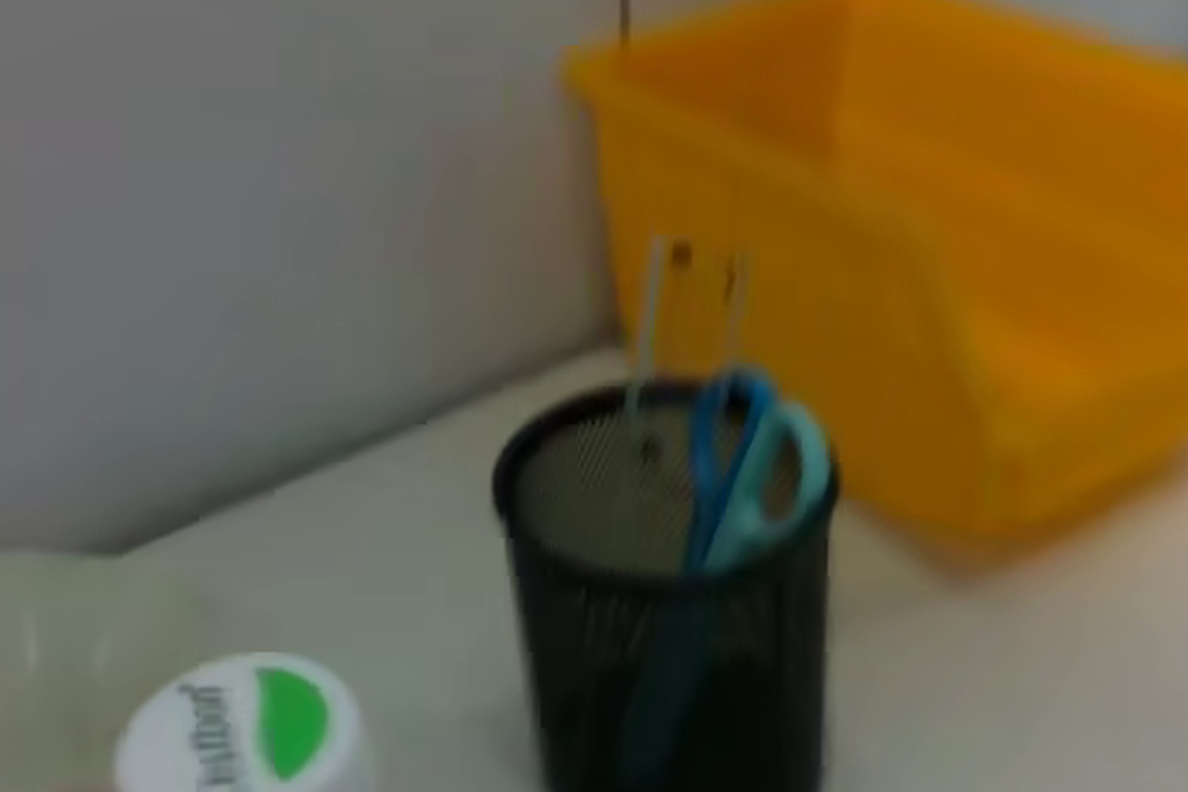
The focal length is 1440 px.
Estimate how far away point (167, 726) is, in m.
0.195
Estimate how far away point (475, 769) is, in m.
0.427
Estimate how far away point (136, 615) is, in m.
0.426
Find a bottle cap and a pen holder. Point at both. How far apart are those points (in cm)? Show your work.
Bottle cap: pixel (250, 778), depth: about 18.6 cm
Pen holder: pixel (686, 658), depth: about 33.3 cm
Offset in the image plane: about 6.9 cm
Depth offset = 33.3 - 18.6 = 14.7 cm
Distance = sqrt(offset in the image plane^2 + depth offset^2) = sqrt(6.9^2 + 14.7^2) = 16.2 cm
